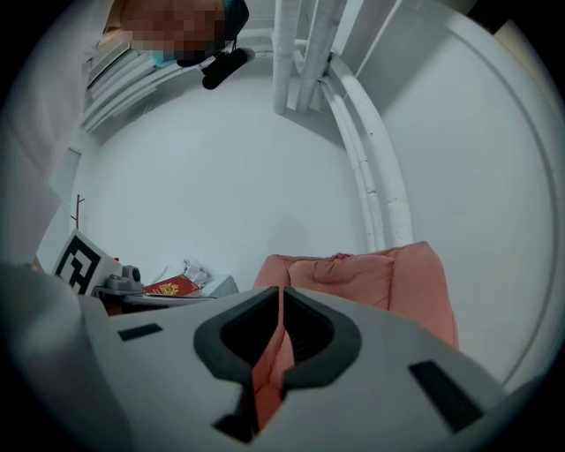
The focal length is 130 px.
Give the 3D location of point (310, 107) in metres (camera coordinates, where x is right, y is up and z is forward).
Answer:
(0.253, 1.070, 1.003)

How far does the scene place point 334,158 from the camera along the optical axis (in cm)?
95.9

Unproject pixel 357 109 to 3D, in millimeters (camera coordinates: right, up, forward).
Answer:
(362, 543, 480)

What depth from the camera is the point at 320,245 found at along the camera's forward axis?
87.5cm

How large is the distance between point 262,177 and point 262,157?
6.28 inches

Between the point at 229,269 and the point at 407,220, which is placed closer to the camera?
the point at 407,220

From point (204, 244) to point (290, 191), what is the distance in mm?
691

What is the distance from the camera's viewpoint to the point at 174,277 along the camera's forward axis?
0.471 metres

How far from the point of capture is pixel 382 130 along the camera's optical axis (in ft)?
1.357

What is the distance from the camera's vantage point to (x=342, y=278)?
14.87 inches

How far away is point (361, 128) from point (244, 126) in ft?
2.892

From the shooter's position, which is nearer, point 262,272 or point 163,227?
point 262,272

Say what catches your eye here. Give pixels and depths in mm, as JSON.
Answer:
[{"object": "armchair", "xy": [372, 274], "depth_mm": 337}]

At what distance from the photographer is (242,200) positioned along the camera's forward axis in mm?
875

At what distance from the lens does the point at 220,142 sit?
2.989 feet

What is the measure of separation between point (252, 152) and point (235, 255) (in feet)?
2.468

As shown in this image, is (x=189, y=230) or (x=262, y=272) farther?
(x=189, y=230)

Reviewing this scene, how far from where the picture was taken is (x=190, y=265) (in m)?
0.618
